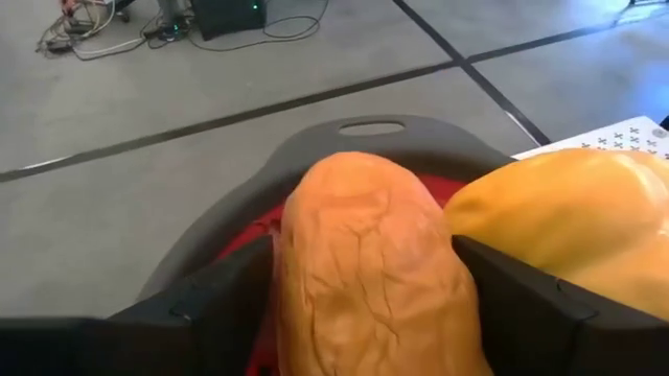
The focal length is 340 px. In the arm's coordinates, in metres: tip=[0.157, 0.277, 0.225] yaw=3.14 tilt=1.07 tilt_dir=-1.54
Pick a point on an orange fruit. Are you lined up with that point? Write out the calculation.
Orange fruit: at (371, 272)
Going straight down, the gripper lands at: (368, 250)
Error right in the image ≈ -0.001 m
Error up in the image ≈ -0.018 m
Image right, in the arm's axes = (cos(yaw), sin(yaw)) = (cos(3.14), sin(3.14)) = (-1.000, 0.002)
Image up, in the arm's axes = (-sin(yaw), cos(yaw)) = (-0.002, -1.000)
Move = error right × image right + error up × image up = -0.001 × (-1.000, 0.002) + (-0.018) × (-0.002, -1.000) = (0.001, 0.018) m
Target = tip + move = (0.157, 0.277) + (0.001, 0.018) = (0.158, 0.295) m
Length of the move = √(0.001² + 0.018²) = 0.018 m
Lined up (within 0.02 m)? 0.018 < 0.02, so yes
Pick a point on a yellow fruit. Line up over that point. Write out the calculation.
Yellow fruit: at (576, 225)
Going straight down, the gripper lands at: (368, 250)
Error right in the image ≈ 0.052 m
Error up in the image ≈ -0.008 m, ignoring height (the point only appears above the landing spot because of the viewpoint)
Image right, in the arm's axes = (cos(yaw), sin(yaw)) = (cos(3.14), sin(3.14)) = (-1.000, 0.002)
Image up, in the arm's axes = (-sin(yaw), cos(yaw)) = (-0.002, -1.000)
Move = error right × image right + error up × image up = 0.052 × (-1.000, 0.002) + (-0.008) × (-0.002, -1.000) = (-0.052, 0.008) m
Target = tip + move = (0.157, 0.277) + (-0.052, 0.008) = (0.105, 0.285) m
Length of the move = √((-0.052)² + 0.008²) = 0.053 m
Already lined up (within 0.02 m)? 0.053 ≥ 0.02, so no
